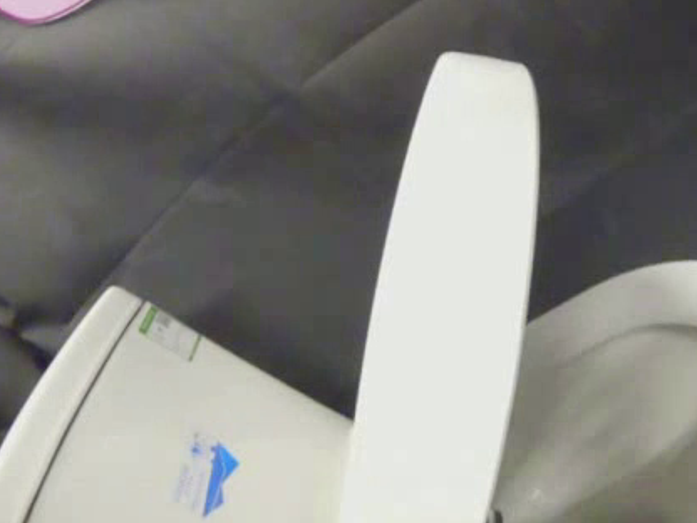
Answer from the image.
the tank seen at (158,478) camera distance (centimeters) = 39
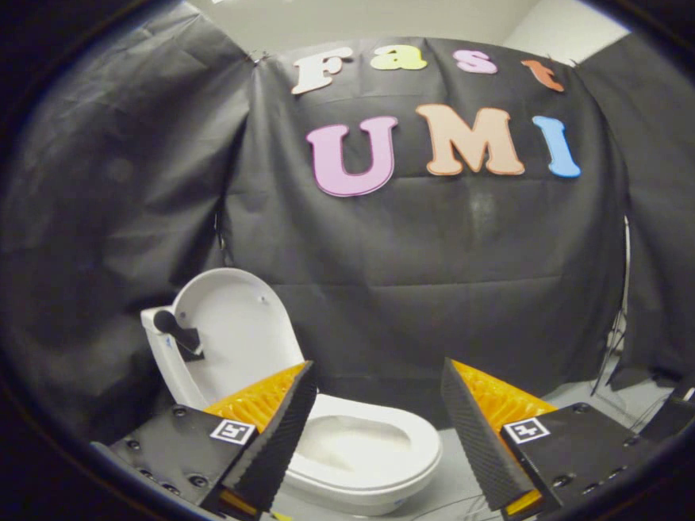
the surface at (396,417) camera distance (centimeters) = 46
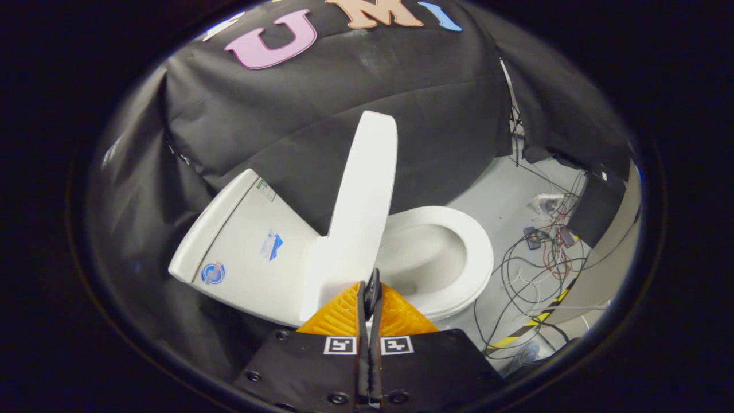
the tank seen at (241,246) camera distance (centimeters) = 30
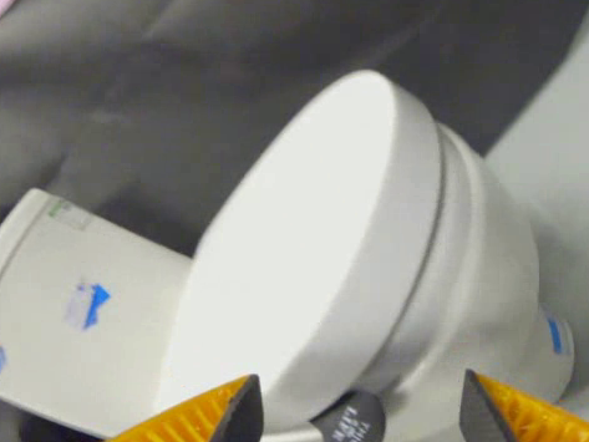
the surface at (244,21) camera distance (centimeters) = 62
